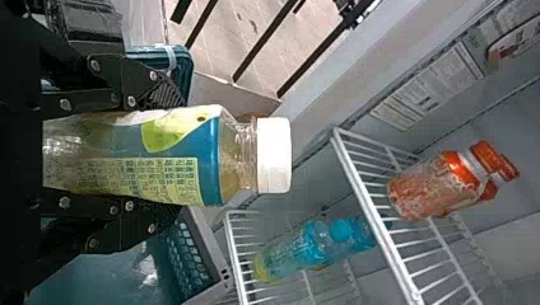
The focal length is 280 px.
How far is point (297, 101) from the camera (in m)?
0.374
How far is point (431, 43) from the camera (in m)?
0.323
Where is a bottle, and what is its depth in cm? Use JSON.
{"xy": [178, 155], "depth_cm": 12.6}
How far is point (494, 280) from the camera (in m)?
0.494
